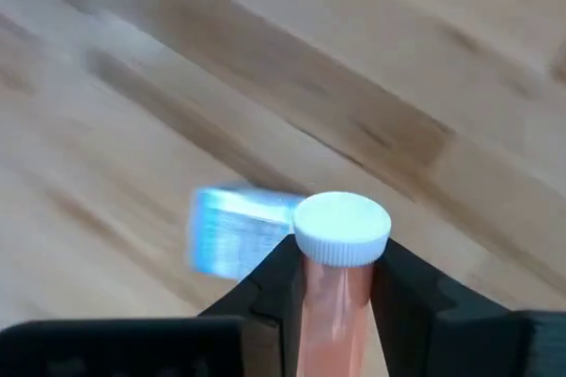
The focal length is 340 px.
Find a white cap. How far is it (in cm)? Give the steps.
Pixel: (341, 220)
Edges: (295, 229), (390, 229)
Size in pixels = 390 - 295 = 95 px
Real size: about 2.4 cm
Depth = focal length * real size / size in pixels = 340 * 2.4 / 95 = 8.6 cm
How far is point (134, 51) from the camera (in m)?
0.22
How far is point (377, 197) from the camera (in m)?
0.20
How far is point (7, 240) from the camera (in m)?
0.27
